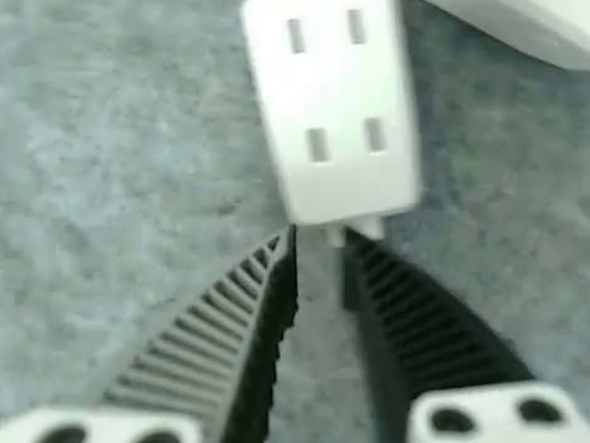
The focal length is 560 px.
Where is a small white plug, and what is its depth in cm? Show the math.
Position in the image: (325, 42)
Edges: (264, 124), (413, 99)
Span in pixels = √((413 - 264)² + (124 - 99)²) = 151 px
Actual span ≈ 3.2 cm
Depth = focal length × actual span / span in pixels = 560 × 3.2 / 151 = 11.9 cm
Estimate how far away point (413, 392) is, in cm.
8.1
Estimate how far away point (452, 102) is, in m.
0.137
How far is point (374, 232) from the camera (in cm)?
13.6
